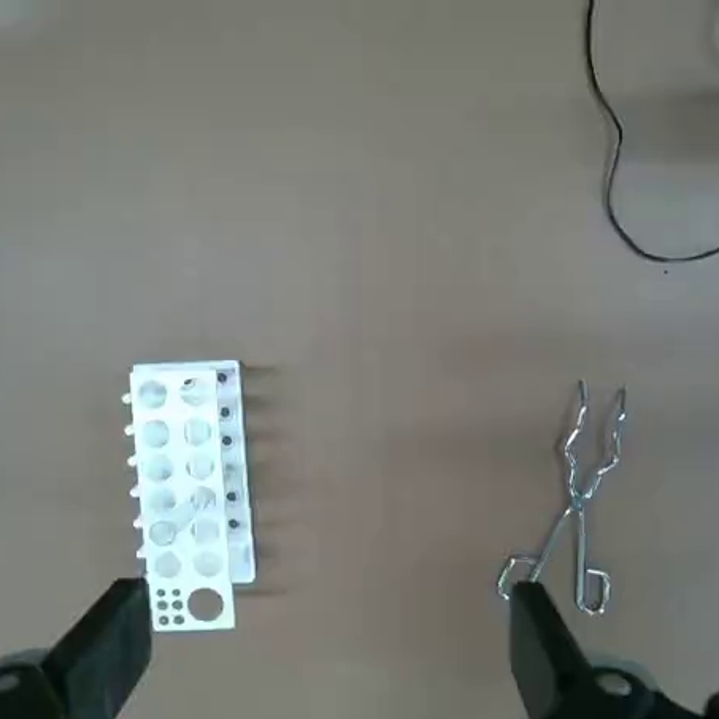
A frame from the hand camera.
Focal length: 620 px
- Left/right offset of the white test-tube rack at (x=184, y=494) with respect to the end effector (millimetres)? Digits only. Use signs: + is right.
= -148
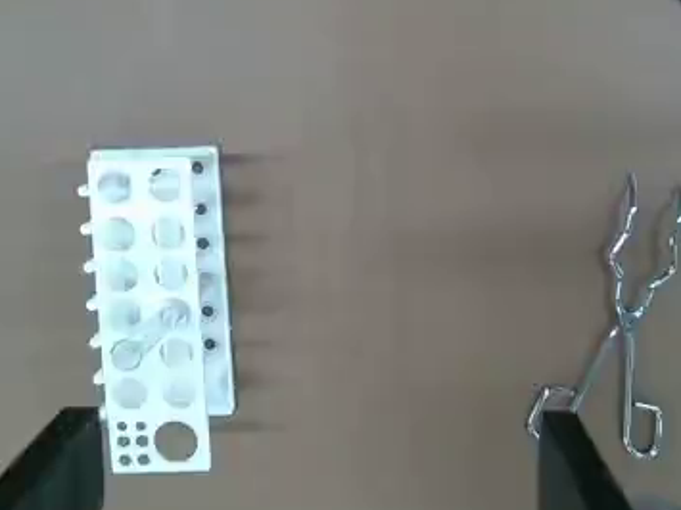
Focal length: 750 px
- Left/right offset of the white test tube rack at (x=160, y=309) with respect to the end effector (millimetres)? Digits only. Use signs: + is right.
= -137
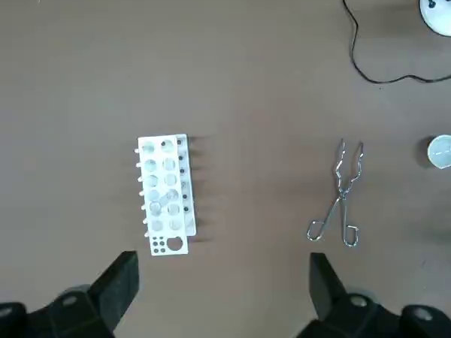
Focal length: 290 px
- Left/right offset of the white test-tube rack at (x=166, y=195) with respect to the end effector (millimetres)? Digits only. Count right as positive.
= -135
